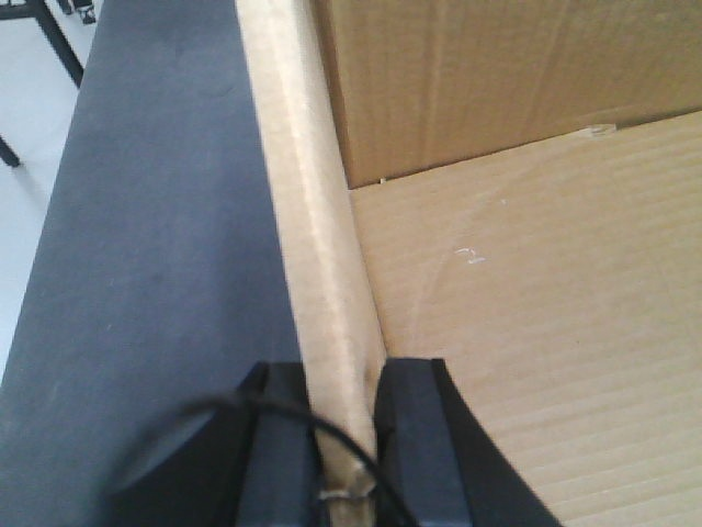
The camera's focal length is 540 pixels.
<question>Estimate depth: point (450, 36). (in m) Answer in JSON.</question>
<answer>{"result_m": 0.238}</answer>
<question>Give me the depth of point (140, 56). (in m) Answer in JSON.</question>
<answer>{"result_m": 0.781}</answer>
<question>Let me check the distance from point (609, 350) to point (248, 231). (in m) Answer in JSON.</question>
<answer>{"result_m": 0.382}</answer>
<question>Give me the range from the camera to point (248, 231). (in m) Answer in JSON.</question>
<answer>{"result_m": 0.573}</answer>
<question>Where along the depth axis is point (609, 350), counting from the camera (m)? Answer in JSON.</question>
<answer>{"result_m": 0.276}</answer>
